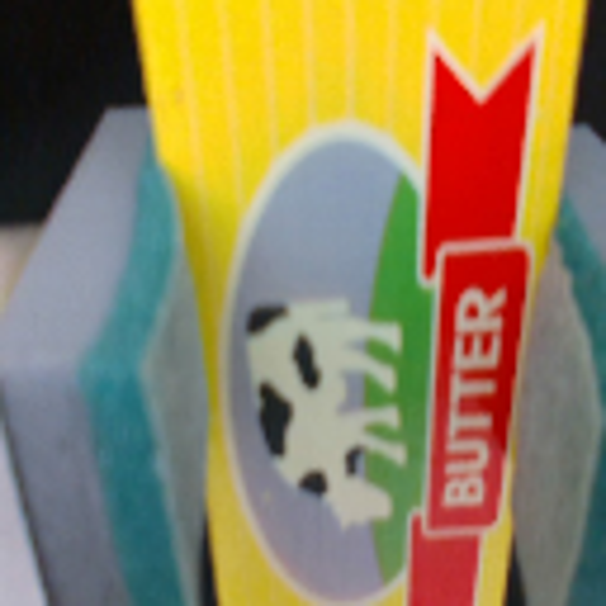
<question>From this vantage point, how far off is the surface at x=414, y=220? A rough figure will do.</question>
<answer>around 0.08 meters</answer>
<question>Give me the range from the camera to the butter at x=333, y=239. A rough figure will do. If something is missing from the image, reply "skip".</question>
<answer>around 0.08 meters</answer>
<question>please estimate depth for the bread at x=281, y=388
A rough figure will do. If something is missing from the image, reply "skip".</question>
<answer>skip</answer>
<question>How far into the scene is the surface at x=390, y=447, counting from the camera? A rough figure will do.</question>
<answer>around 0.09 meters</answer>
